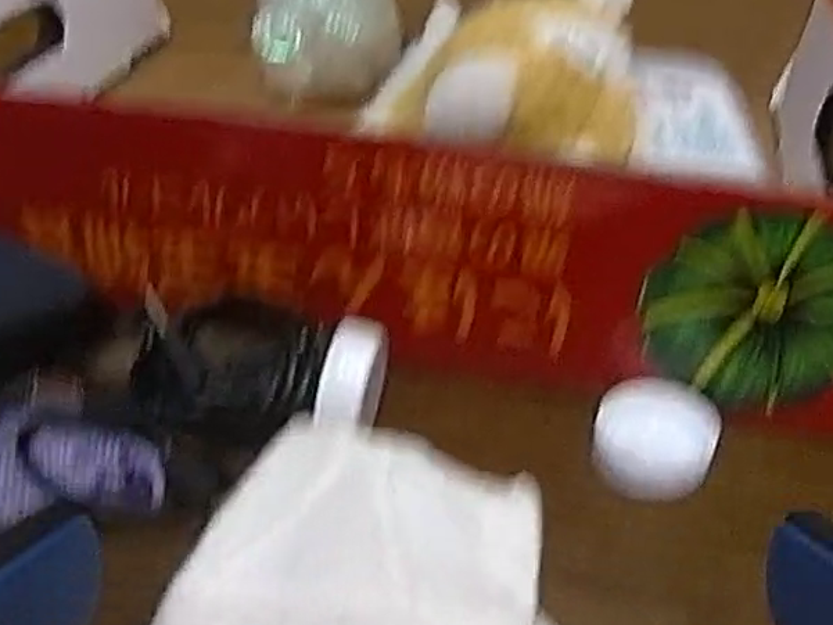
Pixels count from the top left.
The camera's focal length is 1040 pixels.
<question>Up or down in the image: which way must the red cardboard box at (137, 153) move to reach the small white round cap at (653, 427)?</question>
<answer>down</answer>
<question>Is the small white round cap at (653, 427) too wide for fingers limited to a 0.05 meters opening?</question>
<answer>No</answer>
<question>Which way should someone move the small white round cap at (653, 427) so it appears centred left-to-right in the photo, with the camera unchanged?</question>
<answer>left</answer>
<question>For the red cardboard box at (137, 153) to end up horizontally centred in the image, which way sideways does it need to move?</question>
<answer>right</answer>
